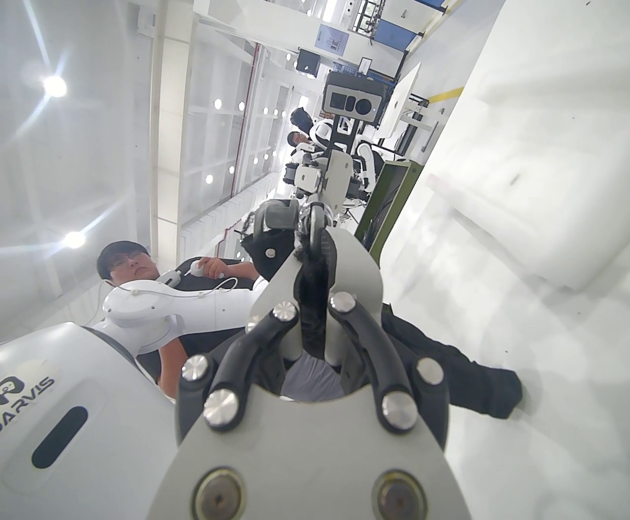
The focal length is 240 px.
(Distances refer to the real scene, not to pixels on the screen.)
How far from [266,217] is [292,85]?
21.511ft

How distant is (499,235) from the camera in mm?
192

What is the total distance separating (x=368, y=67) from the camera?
4782 mm

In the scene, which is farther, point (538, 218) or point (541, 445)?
point (538, 218)

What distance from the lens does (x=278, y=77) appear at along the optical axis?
5.338 metres

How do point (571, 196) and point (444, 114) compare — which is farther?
point (444, 114)

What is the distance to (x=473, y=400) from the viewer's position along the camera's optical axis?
0.559 feet

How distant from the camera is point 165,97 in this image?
328.0 centimetres

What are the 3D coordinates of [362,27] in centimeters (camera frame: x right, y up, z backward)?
(98.9, 447.3, -451.8)

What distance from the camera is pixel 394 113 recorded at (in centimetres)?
214.2

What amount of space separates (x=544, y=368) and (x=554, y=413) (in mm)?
32

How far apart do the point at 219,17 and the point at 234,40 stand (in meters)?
1.103

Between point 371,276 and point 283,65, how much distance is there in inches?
265.23

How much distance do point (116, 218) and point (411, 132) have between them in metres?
4.447

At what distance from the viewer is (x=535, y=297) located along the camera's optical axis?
0.193 m

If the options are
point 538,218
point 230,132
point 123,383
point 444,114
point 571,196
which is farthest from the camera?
point 230,132

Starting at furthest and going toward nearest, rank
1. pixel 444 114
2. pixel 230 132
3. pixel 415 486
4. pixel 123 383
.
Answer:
pixel 230 132
pixel 444 114
pixel 123 383
pixel 415 486

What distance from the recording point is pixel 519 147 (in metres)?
0.241

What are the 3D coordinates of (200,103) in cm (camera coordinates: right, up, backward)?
(-199.2, 257.1, -402.7)

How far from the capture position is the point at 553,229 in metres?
0.148

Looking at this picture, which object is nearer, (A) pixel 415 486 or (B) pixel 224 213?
(A) pixel 415 486

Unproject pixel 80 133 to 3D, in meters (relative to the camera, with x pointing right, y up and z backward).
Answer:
(-2.799, 1.392, -2.605)

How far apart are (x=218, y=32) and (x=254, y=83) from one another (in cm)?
133.9
